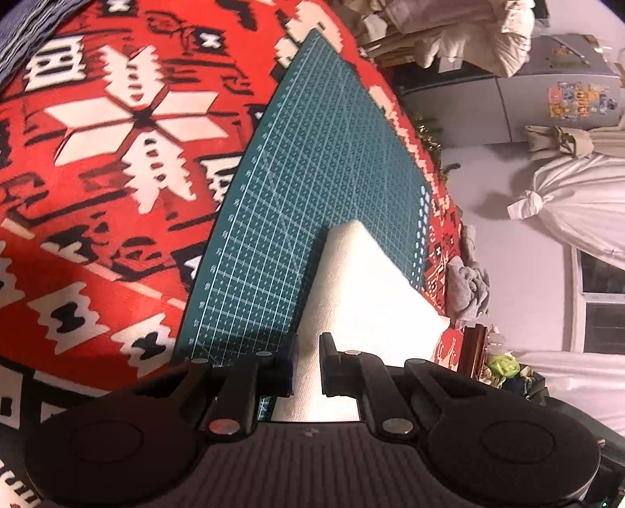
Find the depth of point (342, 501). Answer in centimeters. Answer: 3.7cm.
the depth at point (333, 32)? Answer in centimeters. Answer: I'd say 23.8cm.
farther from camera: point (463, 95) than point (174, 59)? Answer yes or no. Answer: yes
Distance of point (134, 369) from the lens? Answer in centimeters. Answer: Depth: 11.2cm.
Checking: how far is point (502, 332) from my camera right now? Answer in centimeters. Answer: I'd estimate 115.2cm.
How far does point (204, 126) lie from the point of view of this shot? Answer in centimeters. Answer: Looks like 14.3cm.
